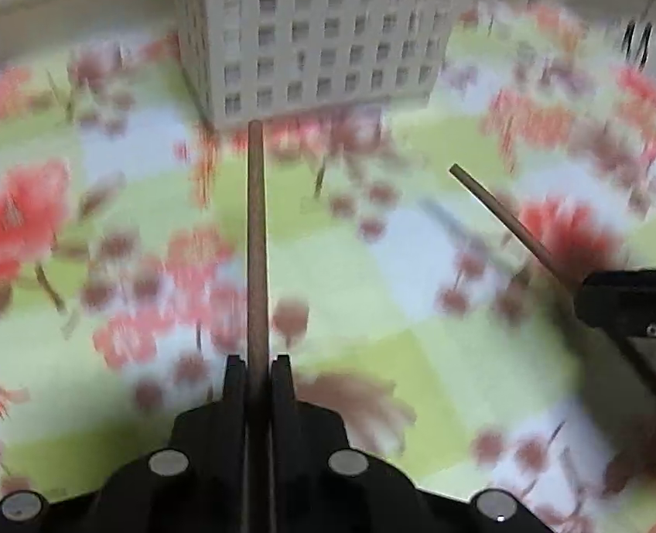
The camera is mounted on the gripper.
**Question:** How far from the camera would you say the spot at (x=439, y=288) is?
**Answer:** About 207 mm

**Question:** Please determine whether the spot at (x=544, y=329) is closer to the camera than the spot at (x=335, y=126). Reply YES or NO.
**Answer:** YES

**Question:** From this vantage point, how far off is the spot at (x=589, y=148)?
**Answer:** About 293 mm

**Question:** i need the depth for the spot at (x=62, y=114)
**Answer:** About 242 mm

**Question:** Judge whether the spot at (x=495, y=379) lies more than 81 mm away from the camera. Reply YES or NO.
**Answer:** YES

**Question:** Please verify whether the lens is less than 160 mm from the spot at (x=162, y=152). Reply YES or NO.
**Answer:** NO

